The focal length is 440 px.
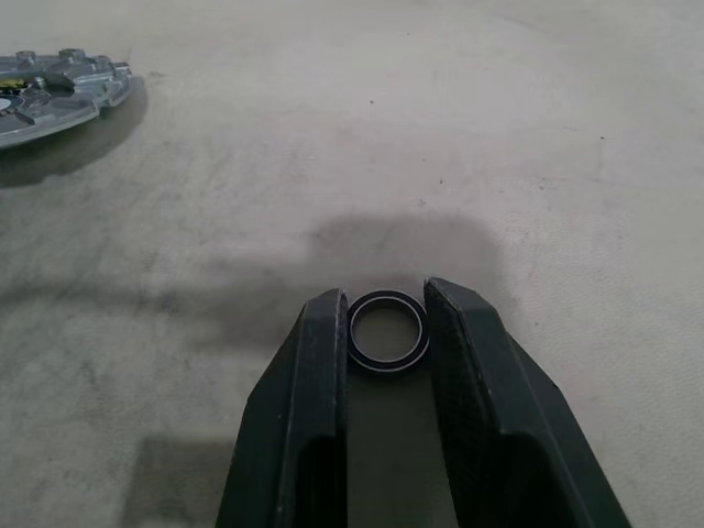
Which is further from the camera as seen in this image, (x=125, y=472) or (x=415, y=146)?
(x=415, y=146)

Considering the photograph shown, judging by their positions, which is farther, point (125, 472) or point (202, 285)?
point (202, 285)

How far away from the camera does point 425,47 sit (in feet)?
0.537

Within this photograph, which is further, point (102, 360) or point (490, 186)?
point (490, 186)

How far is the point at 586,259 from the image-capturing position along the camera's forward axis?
108 millimetres

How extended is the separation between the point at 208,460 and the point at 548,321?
0.078 m

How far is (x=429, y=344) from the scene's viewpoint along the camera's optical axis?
0.310ft

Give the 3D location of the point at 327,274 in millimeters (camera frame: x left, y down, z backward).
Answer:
(5, 2, -109)

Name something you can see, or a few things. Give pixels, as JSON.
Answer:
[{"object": "small black ring", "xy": [387, 329]}]

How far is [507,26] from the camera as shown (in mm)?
169

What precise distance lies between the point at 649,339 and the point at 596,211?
0.037 metres

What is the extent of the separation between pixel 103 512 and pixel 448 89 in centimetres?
15.0

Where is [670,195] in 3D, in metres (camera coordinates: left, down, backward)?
(-0.088, -0.019, -0.117)

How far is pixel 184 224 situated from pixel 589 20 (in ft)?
0.557

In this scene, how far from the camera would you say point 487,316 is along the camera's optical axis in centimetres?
7.9

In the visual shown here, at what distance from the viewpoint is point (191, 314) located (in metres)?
0.105

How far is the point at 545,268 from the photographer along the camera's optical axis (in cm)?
10.7

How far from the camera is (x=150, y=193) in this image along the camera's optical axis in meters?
0.129
